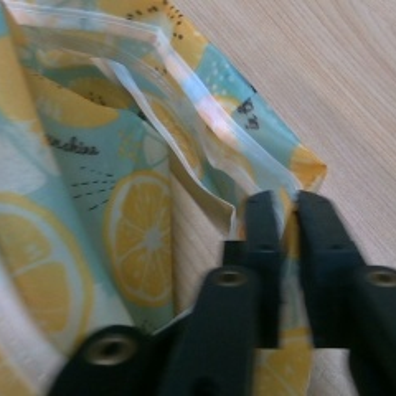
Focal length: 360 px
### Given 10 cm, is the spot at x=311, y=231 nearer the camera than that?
Yes

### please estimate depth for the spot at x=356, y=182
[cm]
16.8 cm

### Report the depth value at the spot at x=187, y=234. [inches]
7.1 in

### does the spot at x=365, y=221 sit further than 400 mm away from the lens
No

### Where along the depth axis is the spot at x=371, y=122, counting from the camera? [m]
0.175 m

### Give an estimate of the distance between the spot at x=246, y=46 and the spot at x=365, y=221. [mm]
122 mm

